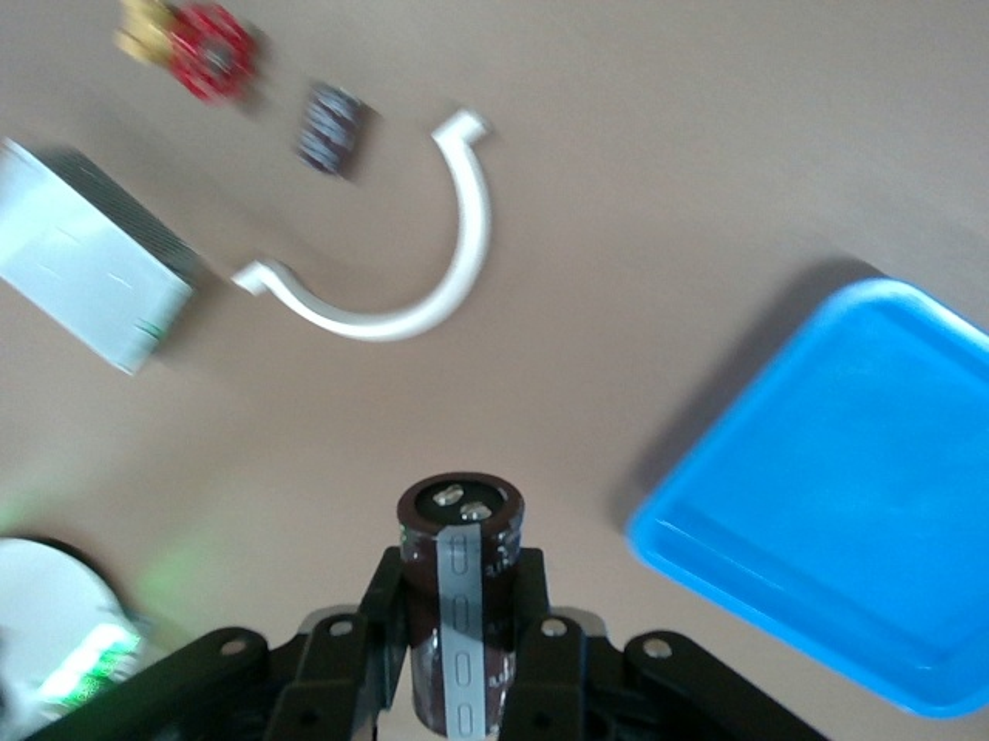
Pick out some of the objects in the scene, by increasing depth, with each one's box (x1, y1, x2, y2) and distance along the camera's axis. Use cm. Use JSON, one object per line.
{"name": "brass valve red handle", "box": [170, 3, 257, 102], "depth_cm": 34.2}
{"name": "white curved handle", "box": [232, 110, 490, 341], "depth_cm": 35.2}
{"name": "white box", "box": [0, 140, 199, 374], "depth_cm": 40.0}
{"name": "blue plastic tray", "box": [629, 279, 989, 718], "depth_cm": 44.6}

